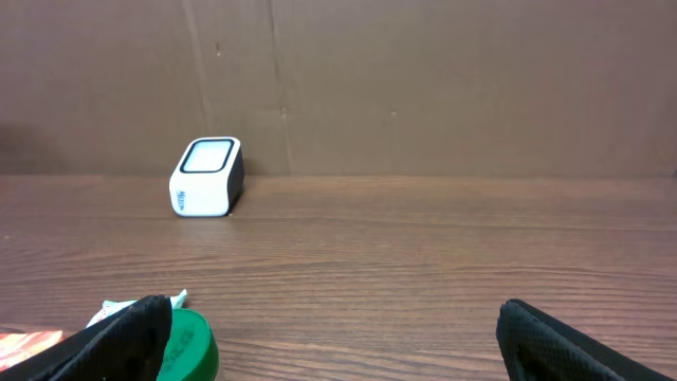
how far from the green-lidded jar at pixel column 191, row 350 are the gripper tips right now
[meters] A rough figure will do.
Answer:
0.15
relative position of the red pasta packet at pixel column 22, row 345 wrt fingertips in gripper coords
[meters] A rough figure will do. Count left and down and forward as positive.
Answer:
+0.26, +0.17, +0.13
